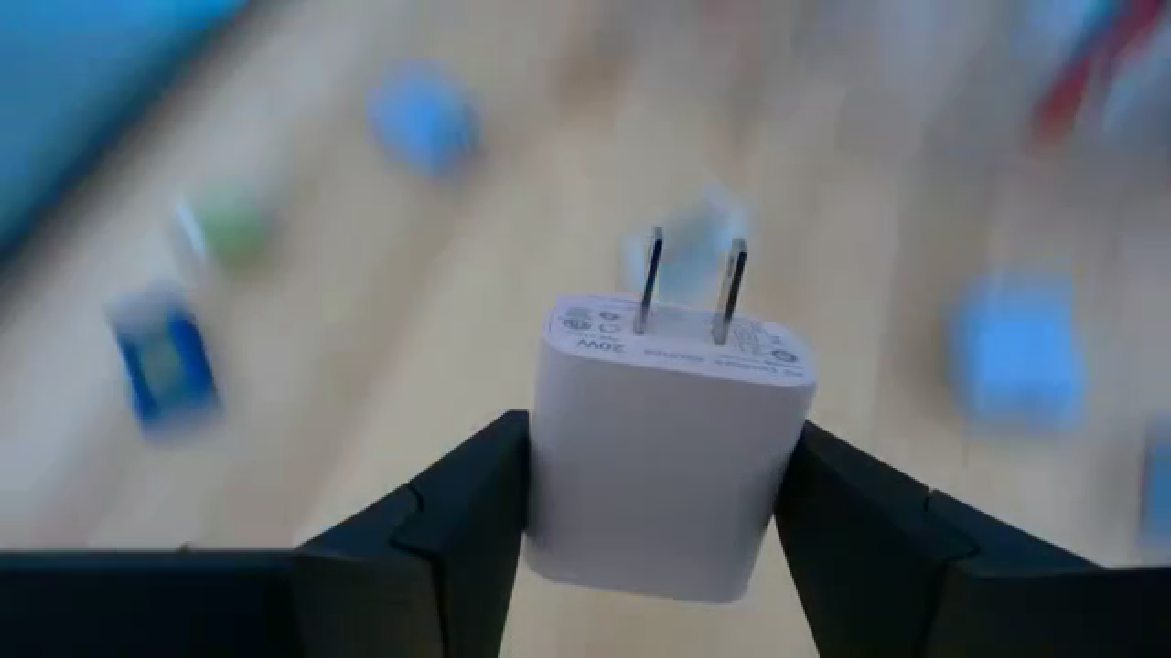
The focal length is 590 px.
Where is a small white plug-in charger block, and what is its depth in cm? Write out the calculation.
Location: (677, 384)
Edges: (536, 395), (799, 431)
Apparent size = sqrt((799 - 536)^2 + (431 - 395)^2) = 265 px
Actual size: about 3.8 cm
Distance from the camera = focal length * actual size / apparent size = 590 * 3.8 / 265 = 8.5 cm
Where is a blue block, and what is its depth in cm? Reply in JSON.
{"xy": [1018, 375], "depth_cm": 27.0}
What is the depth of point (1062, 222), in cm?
33.8
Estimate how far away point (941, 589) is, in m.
0.059
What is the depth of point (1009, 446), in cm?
28.3
